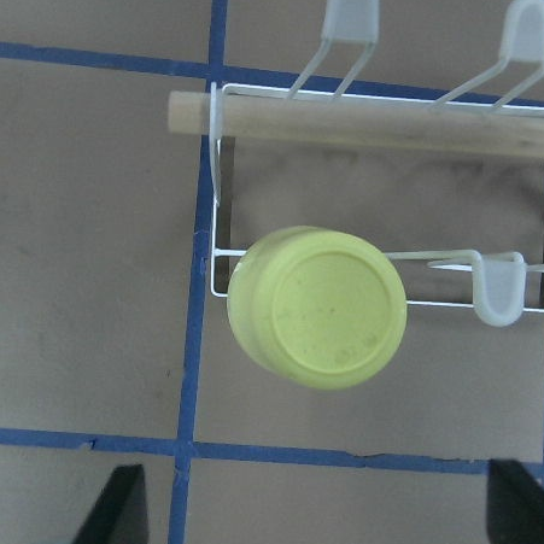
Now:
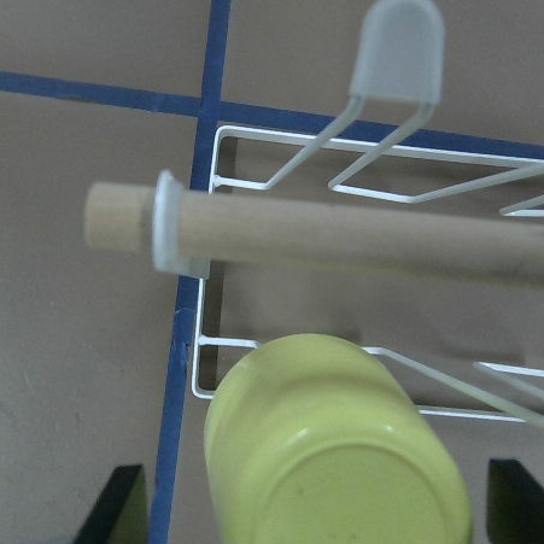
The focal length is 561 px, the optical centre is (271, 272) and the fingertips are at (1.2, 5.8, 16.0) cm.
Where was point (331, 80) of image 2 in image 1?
[305, 50]
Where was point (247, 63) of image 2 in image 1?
[243, 35]
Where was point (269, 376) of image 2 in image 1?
[275, 238]
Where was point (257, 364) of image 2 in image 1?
[266, 238]
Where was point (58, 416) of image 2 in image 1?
[105, 317]
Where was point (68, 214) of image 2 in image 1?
[107, 157]
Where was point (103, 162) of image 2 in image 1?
[134, 115]
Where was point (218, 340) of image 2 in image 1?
[230, 252]
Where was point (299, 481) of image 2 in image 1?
[298, 276]
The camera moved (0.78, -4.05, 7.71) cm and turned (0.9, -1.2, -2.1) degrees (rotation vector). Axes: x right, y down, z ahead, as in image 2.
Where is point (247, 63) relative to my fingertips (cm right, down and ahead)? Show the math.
In image 1: (243, 35)
Lens distortion: small
Without the rotation = (243, 35) rotated by (-0.9, 1.2, 2.1) degrees = (263, 45)
Parallax in y = 45 − 63 = -18 px
Pixels from centre = 45 − 272 = -227 px
Depth = (focal length × move down − pixels from centre × move ahead) / parallax = (561 × (-4.05) − (-227) × 7.71) / (-18) = (-2272.05 − (-1750.17)) / (-18) = -521.88 / (-18) = 29.0 cm
Right of the camera = (x − centre x) × depth / focal length = (247 − 271) × 29.0 / 561 = -1.2 cm
Down from the camera = (y − centre y) × depth / focal length = (63 − 272) × 29.0 / 561 = -10.8 cm
From the fingertips = (right, down, depth) − fingertips = (-1.2, -10.8, 29.0) − (1.2, 5.8, 16.0) = (-2.4, -16.6, 13.0) cm
Between the fingers? no
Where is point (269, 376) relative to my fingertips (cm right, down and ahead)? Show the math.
In image 1: (275, 238)
Lens distortion: small
Without the rotation = (275, 238) rotated by (-0.9, 1.2, 2.1) degrees = (288, 247)
Parallax in y = 247 − 376 = -129 px
Pixels from centre = 247 − 272 = -25 px
Depth = (focal length × move down − pixels from centre × move ahead) / parallax = (561 × (-4.05) − (-25) × 7.71) / (-129) = (-2272.05 − (-192.75)) / (-129) = -2079.3 / (-129) = 16.1 cm
Right of the camera = (x − centre x) × depth / focal length = (269 − 271) × 16.1 / 561 = -0.1 cm
Down from the camera = (y − centre y) × depth / focal length = (376 − 272) × 16.1 / 561 = 3.0 cm
From the fingertips = (right, down, depth) − fingertips = (-0.1, 3.0, 16.1) − (1.2, 5.8, 16.0) = (-1.3, -2.8, 0.1) cm
Between the fingers? no
